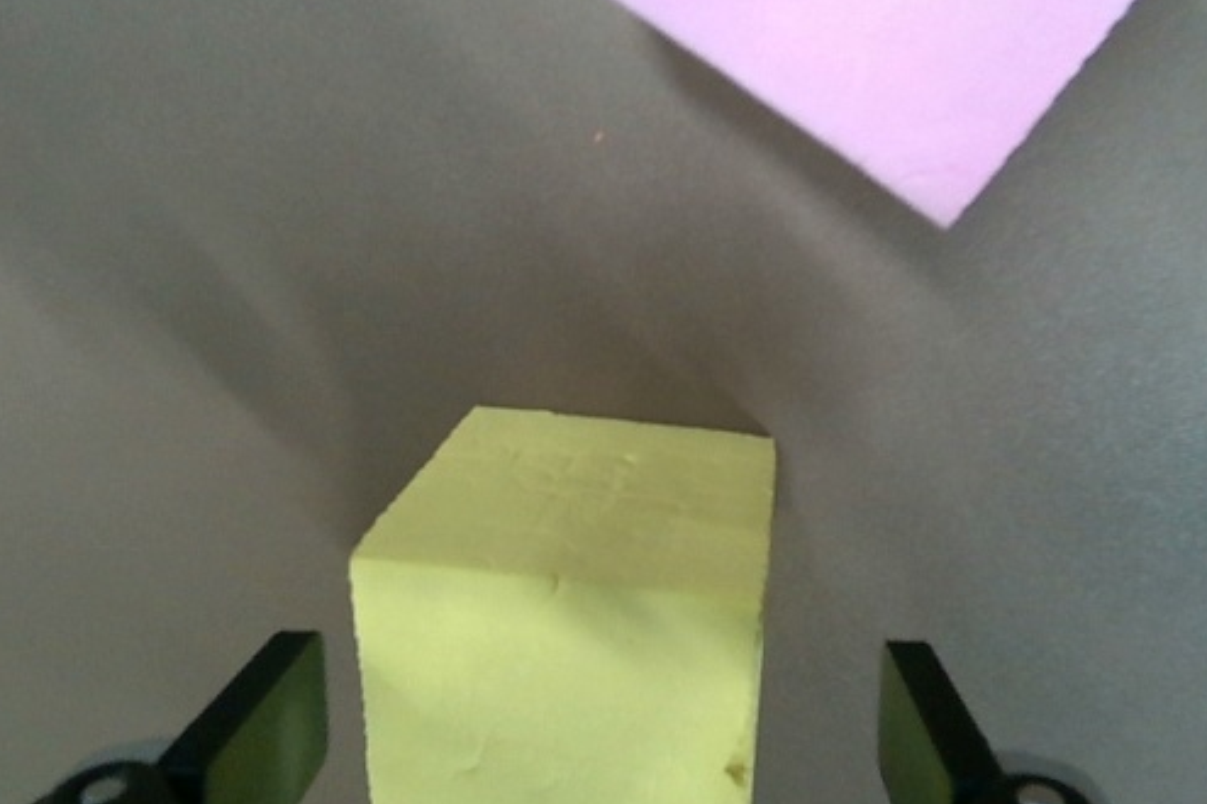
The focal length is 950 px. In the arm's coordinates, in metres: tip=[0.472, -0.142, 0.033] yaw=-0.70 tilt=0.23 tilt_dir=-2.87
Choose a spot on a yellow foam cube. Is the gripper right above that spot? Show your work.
Yellow foam cube: at (564, 659)
Going straight down, the gripper lands at: (604, 688)
Error right in the picture ≈ -0.002 m
Error up in the picture ≈ 0.019 m
Picture right, in the arm's axes = (cos(yaw), sin(yaw)) = (cos(-0.70), sin(-0.70)) = (0.765, -0.644)
Picture up, in the arm's axes = (-sin(yaw), cos(yaw)) = (0.644, 0.765)
Move = error right * picture right + error up * picture up = -0.002 * (0.765, -0.644) + 0.019 * (0.644, 0.765) = (0.011, 0.016) m
Target = tip + move = (0.472, -0.142) + (0.011, 0.016) = (0.483, -0.126) m
Length of the move = sqrt(0.011^2 + 0.016^2) = 0.019 m
Lined up (within 0.02 m)? 0.019 < 0.02, so yes
